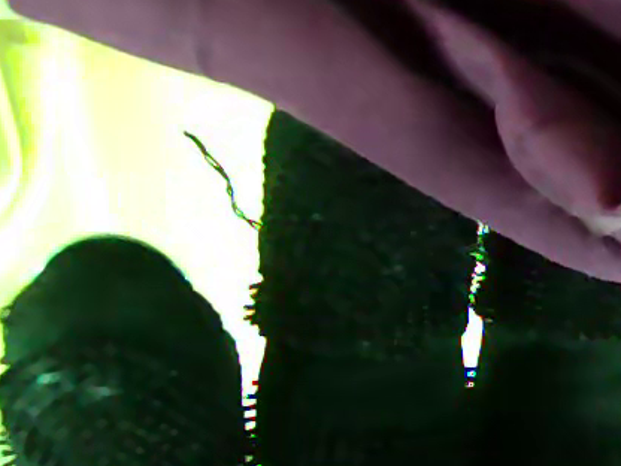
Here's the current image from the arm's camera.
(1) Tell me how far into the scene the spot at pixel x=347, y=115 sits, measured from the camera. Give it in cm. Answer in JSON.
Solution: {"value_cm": 8.7}
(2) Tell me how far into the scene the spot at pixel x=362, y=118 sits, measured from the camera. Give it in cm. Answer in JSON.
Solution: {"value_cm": 8.7}
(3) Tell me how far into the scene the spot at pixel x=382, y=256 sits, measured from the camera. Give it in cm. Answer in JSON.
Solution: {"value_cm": 9.5}
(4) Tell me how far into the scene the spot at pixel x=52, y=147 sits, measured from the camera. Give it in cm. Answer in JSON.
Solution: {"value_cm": 51.0}
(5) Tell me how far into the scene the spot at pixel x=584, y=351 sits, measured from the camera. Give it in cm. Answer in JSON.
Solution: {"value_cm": 10.0}
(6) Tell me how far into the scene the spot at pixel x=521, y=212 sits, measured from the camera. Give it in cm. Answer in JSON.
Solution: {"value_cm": 8.7}
